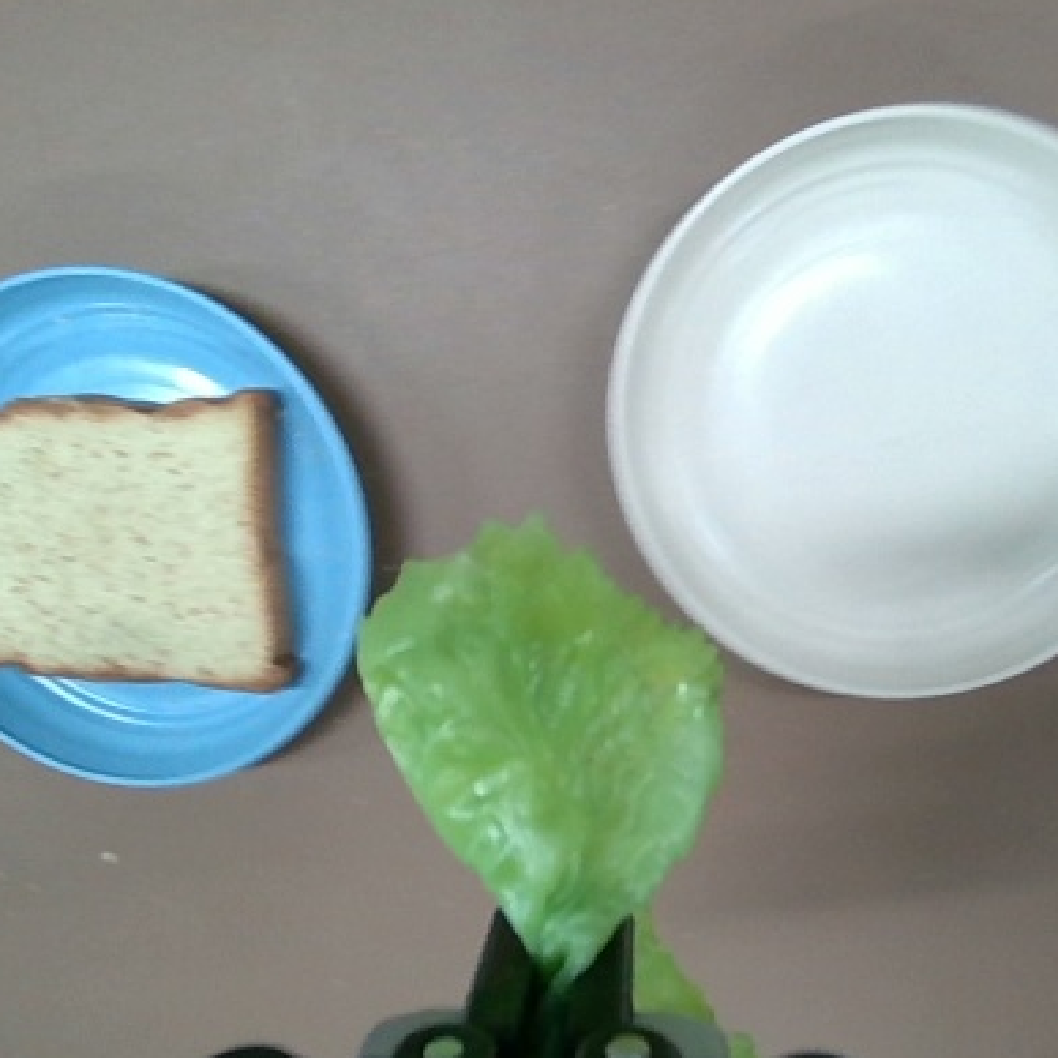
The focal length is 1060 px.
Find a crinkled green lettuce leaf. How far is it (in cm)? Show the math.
Position in the image: (549, 723)
Opposite edges: (438, 559), (672, 868)
Size in the image = √((672 - 438)² + (868 - 559)²) = 388 px
Actual size ≈ 6.0 cm
Depth = focal length · actual size / size in the image = 1060 · 6.0 / 388 = 16.4 cm
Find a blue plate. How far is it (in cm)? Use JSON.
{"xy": [115, 331], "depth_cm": 38.7}
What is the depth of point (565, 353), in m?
0.389
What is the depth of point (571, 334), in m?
0.387
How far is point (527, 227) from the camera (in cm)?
38.1
